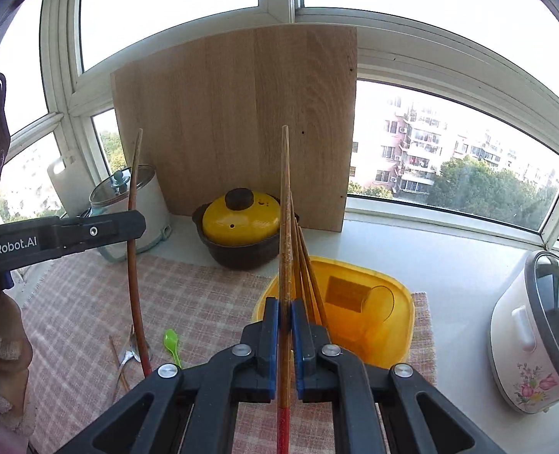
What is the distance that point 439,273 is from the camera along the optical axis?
39.6 centimetres

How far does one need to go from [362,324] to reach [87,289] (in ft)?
1.803

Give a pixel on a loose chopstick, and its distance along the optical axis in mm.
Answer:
(118, 366), 267 mm

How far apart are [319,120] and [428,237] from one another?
0.364 m

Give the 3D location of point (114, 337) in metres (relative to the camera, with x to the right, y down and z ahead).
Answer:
(-0.291, 0.189, 0.307)

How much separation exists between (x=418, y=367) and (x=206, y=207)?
1.529ft

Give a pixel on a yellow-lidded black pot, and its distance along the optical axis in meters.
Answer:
(243, 227), 0.379 meters

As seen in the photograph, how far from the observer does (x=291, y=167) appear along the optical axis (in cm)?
44.6

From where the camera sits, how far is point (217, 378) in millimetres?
63

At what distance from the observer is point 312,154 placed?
422mm

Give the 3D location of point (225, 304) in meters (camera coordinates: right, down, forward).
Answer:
(-0.089, 0.127, 0.369)

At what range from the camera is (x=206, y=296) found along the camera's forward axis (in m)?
0.381

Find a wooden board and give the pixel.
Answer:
[239, 120]

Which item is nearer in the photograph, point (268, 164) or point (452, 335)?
point (452, 335)

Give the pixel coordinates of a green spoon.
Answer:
(171,343)

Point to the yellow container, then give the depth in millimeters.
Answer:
[386,336], 226 millimeters

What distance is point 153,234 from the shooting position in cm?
47.2

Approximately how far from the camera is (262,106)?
0.388 meters

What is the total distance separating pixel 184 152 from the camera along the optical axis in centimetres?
47.5

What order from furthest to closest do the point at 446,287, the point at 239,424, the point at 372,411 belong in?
1. the point at 446,287
2. the point at 239,424
3. the point at 372,411

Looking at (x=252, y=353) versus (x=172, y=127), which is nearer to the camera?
(x=252, y=353)

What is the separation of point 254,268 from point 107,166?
70.3 cm

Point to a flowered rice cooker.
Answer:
(539,332)
